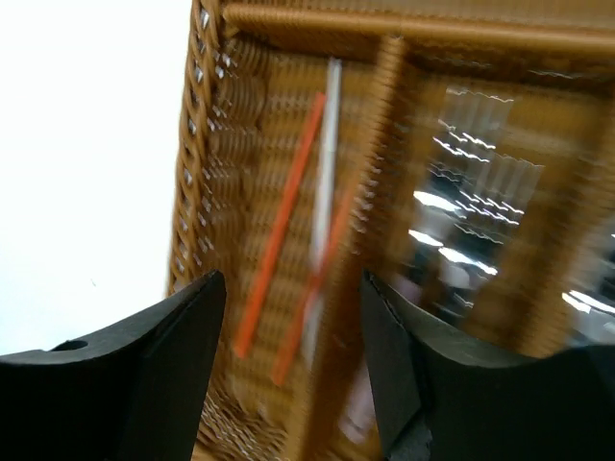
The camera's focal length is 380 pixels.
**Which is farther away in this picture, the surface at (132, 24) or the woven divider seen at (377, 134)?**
surface at (132, 24)

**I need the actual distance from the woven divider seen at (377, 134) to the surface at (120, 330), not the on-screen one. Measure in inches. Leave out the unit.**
4.7

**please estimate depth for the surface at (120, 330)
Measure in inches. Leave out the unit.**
3.3

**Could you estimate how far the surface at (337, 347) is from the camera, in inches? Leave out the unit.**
7.7

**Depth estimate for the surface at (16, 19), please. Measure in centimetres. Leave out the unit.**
35.0

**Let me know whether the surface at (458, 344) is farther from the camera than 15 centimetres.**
no

